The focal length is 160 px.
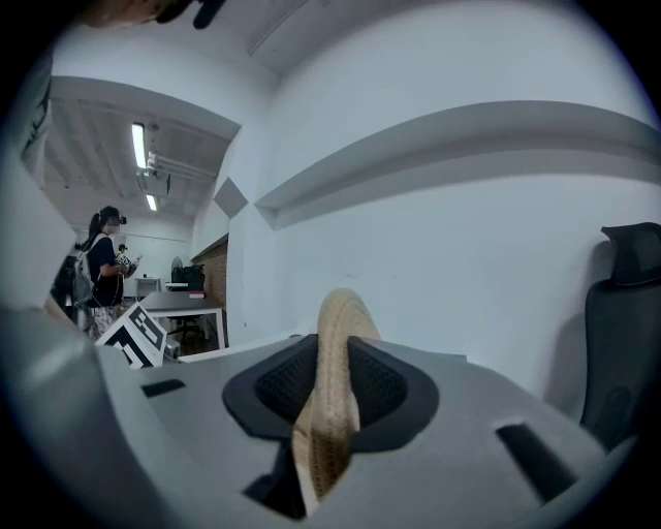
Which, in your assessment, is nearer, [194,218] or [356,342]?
[356,342]

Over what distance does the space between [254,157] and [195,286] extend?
2.275m

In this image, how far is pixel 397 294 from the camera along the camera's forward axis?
19.51 inches

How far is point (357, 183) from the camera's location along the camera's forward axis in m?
0.621

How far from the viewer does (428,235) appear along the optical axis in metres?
0.447

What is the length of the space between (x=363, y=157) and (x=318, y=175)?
214 millimetres

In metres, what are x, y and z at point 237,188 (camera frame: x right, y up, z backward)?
(-0.580, 0.434, -0.822)

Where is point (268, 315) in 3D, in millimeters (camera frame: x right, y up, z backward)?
(-404, -361, -918)

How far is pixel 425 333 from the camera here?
16.73 inches

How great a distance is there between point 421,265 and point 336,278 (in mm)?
342

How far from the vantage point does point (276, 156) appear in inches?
30.61

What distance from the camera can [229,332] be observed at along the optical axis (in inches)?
39.46

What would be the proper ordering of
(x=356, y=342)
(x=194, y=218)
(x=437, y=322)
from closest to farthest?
(x=356, y=342), (x=437, y=322), (x=194, y=218)

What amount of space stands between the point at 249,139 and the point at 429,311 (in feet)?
4.605

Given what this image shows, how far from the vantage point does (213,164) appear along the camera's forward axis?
2350 millimetres

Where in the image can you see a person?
[99, 274]

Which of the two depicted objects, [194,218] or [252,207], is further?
[194,218]

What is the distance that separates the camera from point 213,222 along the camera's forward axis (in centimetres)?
191.4
